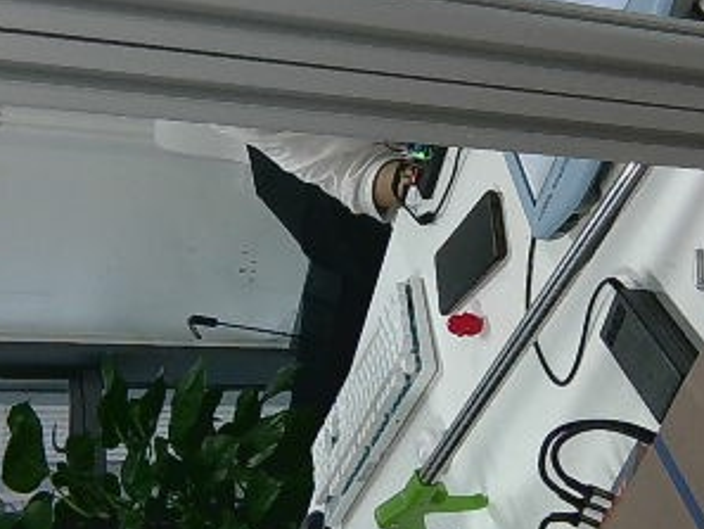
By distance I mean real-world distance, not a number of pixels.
The straight-line distance between the spot at (148, 93) and the spot at (508, 219) is 665 mm.
The distance from the camera to the spot at (461, 226) is 1133 mm.
Relative to the camera, the spot at (162, 77) sits at a depth of 429 mm.
In this image, the depth of the spot at (148, 93) is roughly 427 mm.
